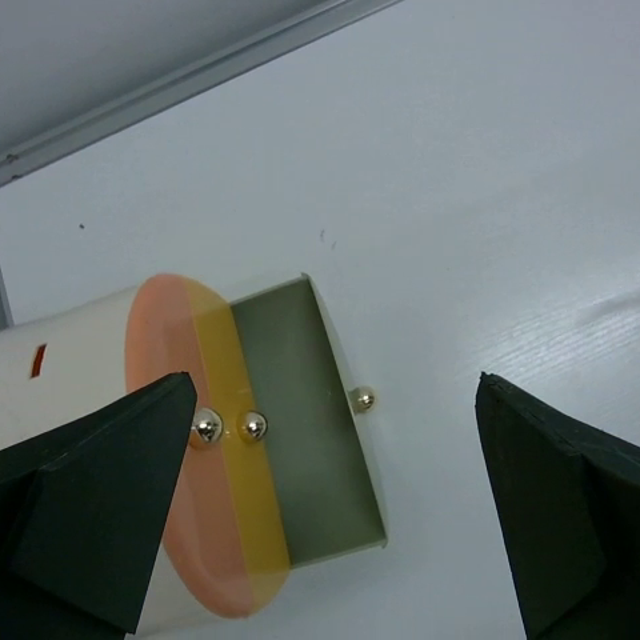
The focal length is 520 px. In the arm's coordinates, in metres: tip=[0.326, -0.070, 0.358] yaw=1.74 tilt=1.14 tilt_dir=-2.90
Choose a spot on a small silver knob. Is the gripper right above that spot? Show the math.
Small silver knob: pixel (207, 427)
Spot straight below the gripper: (404, 437)
Offset right in the image: about -0.097 m
Offset up in the image: about -0.002 m
Image right, in the arm's axes = (cos(yaw), sin(yaw)) = (cos(1.74), sin(1.74)) = (-0.168, 0.986)
Image up, in the arm's axes = (-sin(yaw), cos(yaw)) = (-0.986, -0.168)
Move = offset right * image right + offset up * image up = -0.097 * (-0.168, 0.986) + (-0.002) * (-0.986, -0.168) = (0.018, -0.095) m
Goal = tip + move = (0.326, -0.070) + (0.018, -0.095) = (0.344, -0.165) m
Distance to move = sqrt(0.018^2 + (-0.095)^2) = 0.097 m
Lined up (within 0.02 m)? 0.097 >= 0.02, so no
